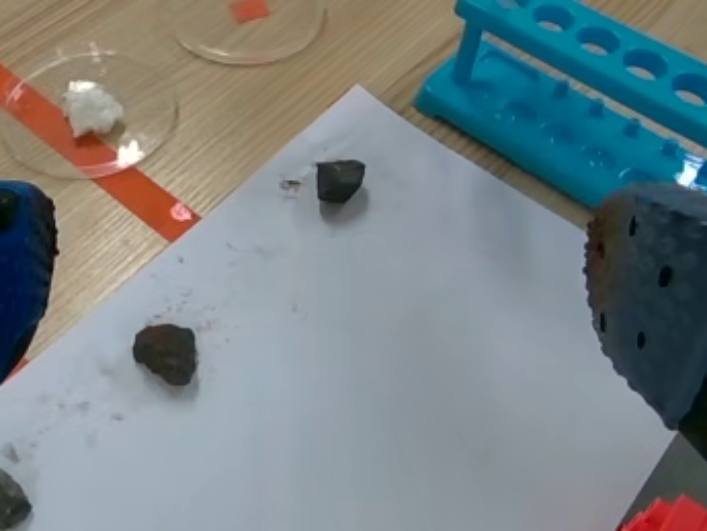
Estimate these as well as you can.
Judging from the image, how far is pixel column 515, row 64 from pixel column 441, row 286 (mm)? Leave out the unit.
142
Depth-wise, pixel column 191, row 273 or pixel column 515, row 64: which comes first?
pixel column 191, row 273
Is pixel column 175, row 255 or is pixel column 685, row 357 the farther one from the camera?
pixel column 175, row 255
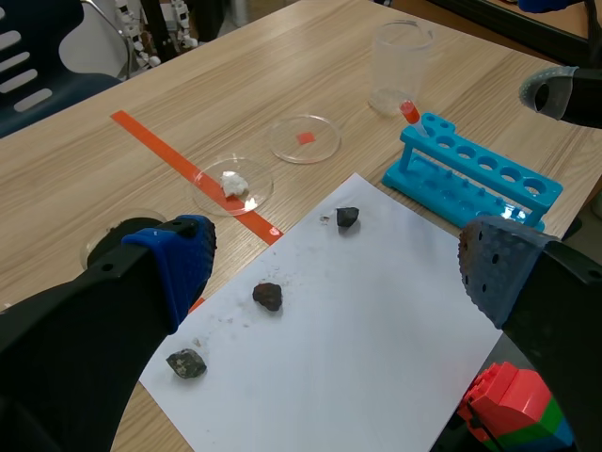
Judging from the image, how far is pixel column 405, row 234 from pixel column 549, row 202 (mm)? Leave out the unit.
127
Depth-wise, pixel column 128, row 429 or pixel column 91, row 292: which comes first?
pixel column 91, row 292
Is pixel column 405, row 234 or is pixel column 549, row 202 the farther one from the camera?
pixel column 405, row 234
